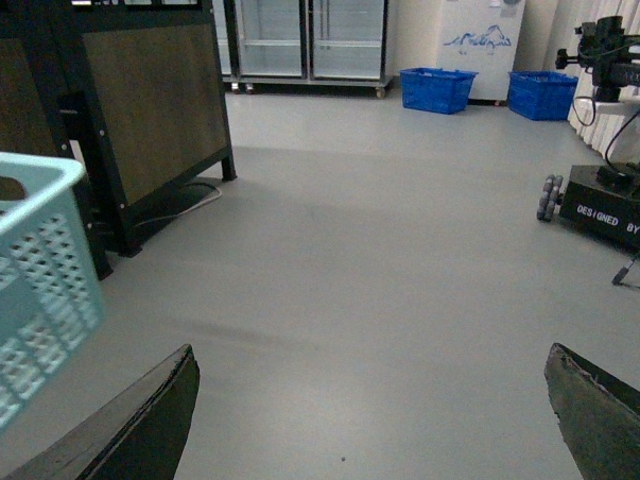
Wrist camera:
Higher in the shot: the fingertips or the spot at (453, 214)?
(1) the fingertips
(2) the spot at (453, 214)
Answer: (2) the spot at (453, 214)
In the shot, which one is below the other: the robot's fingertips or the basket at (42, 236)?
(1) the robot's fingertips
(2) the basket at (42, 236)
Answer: (1) the robot's fingertips
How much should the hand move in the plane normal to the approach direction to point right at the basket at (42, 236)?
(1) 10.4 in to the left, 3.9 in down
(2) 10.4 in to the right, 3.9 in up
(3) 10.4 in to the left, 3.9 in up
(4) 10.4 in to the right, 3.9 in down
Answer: (1) 10.4 in to the left, 3.9 in down
